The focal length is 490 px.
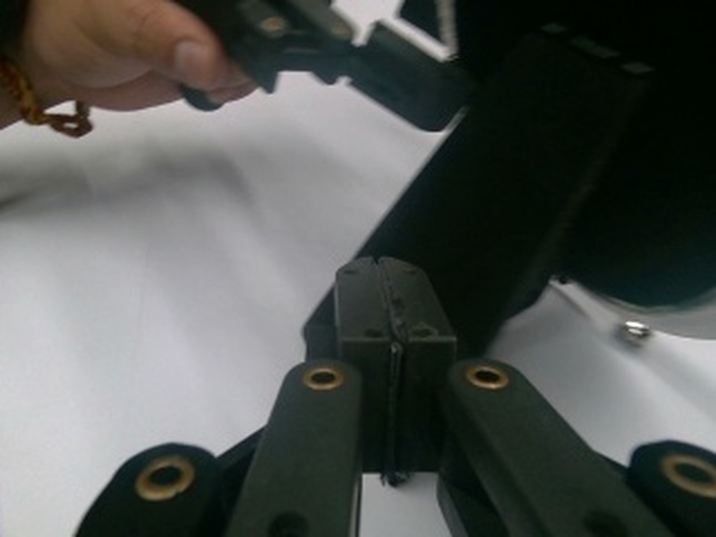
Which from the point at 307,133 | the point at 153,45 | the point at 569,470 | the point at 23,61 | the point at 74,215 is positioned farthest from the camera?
the point at 307,133

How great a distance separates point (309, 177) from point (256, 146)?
0.047 m

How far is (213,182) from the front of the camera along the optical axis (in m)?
0.265

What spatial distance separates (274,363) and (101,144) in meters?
0.199

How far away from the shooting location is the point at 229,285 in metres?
0.213

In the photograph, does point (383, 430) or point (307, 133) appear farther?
point (307, 133)

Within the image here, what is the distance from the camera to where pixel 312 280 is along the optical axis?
0.215 m

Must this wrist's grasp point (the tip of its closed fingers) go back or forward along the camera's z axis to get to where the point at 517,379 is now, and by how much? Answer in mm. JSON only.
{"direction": "back", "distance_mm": 42}

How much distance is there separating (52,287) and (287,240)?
10.8 centimetres

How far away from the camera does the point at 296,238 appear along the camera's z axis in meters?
0.234

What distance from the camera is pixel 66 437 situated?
0.165m

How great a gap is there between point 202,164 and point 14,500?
18.5 centimetres

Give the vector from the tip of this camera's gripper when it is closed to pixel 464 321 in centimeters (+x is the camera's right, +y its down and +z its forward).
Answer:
(2.3, 0.7, 1.0)

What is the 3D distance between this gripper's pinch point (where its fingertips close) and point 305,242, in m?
0.124

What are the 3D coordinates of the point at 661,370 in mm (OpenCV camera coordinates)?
(113, 38, 186)

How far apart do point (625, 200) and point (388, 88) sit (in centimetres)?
8.6

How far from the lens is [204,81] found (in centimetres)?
17.2

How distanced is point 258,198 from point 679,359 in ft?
0.656

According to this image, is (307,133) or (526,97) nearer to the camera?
(526,97)

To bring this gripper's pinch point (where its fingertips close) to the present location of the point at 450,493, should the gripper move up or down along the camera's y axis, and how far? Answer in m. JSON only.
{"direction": "down", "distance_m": 0.026}

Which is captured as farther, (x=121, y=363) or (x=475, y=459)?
(x=121, y=363)

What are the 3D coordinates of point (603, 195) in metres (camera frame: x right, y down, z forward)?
(0.075, -0.022, 0.153)

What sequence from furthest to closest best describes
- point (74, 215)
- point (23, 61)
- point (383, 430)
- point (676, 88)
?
1. point (74, 215)
2. point (23, 61)
3. point (676, 88)
4. point (383, 430)

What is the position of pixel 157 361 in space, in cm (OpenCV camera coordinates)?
(-7.9, 3.6, 18.7)

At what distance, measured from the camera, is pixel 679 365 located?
18.8 cm

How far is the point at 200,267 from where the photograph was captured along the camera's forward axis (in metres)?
0.221

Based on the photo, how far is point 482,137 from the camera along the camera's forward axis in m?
0.134
